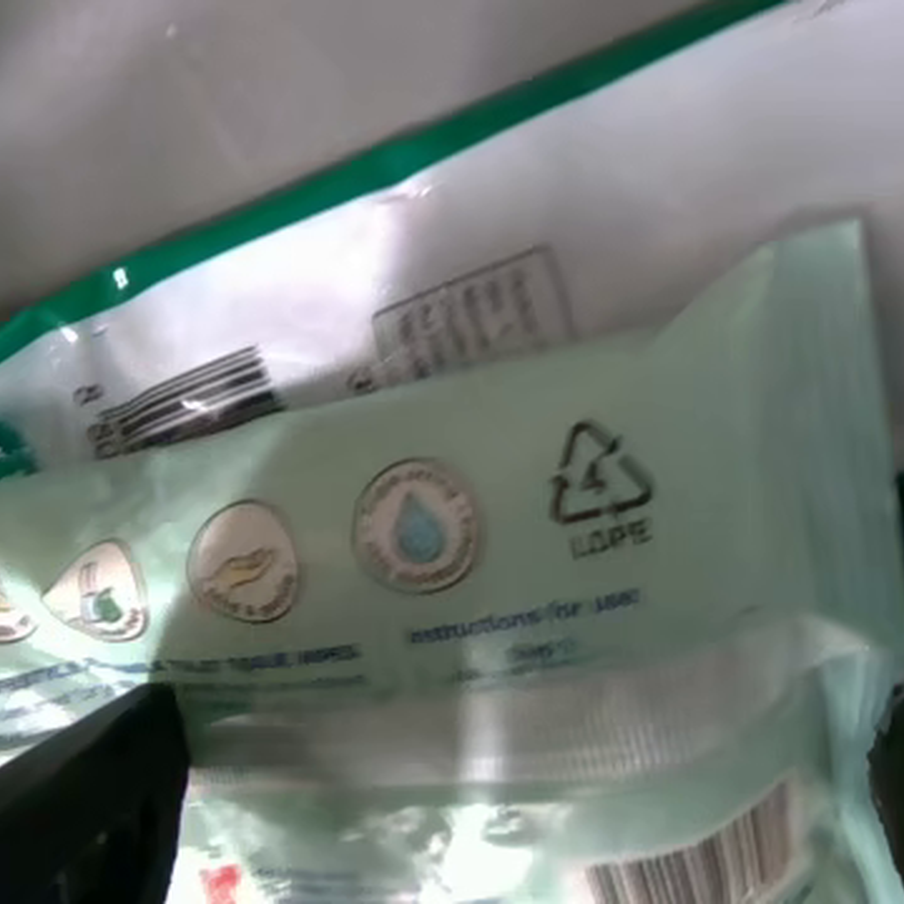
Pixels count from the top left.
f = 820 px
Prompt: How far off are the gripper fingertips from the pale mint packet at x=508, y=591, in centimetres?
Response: about 2.9 centimetres

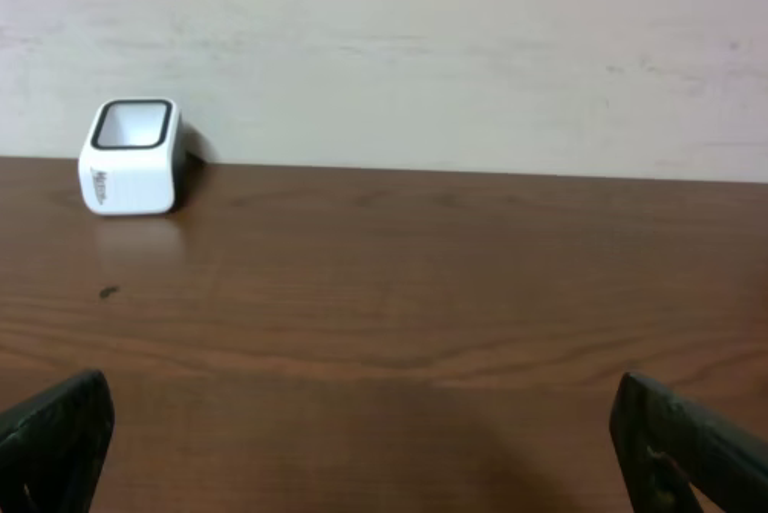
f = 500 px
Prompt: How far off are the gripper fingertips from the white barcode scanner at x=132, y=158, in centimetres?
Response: about 44.6 centimetres

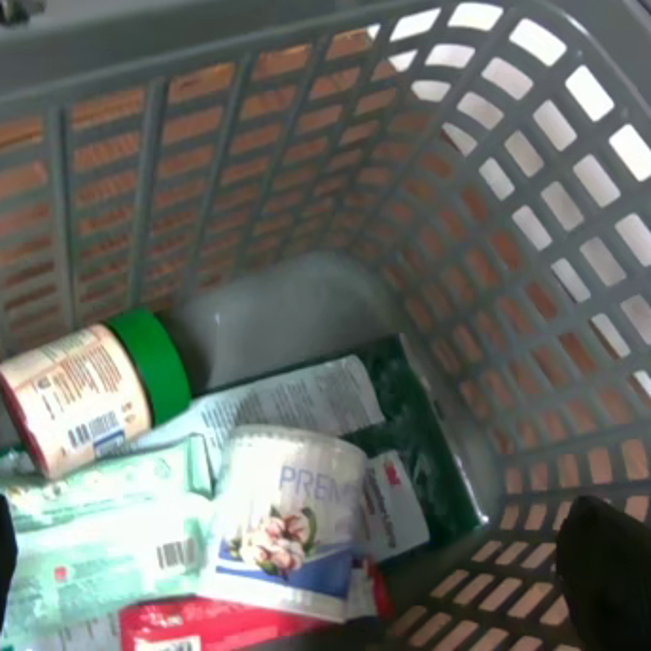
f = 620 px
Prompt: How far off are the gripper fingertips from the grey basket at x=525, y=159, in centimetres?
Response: about 28.8 centimetres

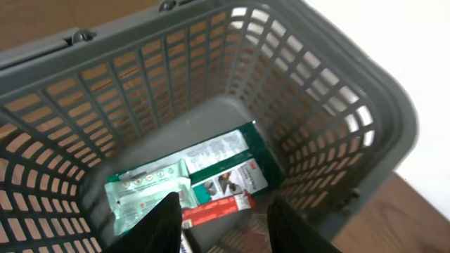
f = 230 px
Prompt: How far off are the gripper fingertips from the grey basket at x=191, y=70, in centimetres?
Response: about 31.4 centimetres

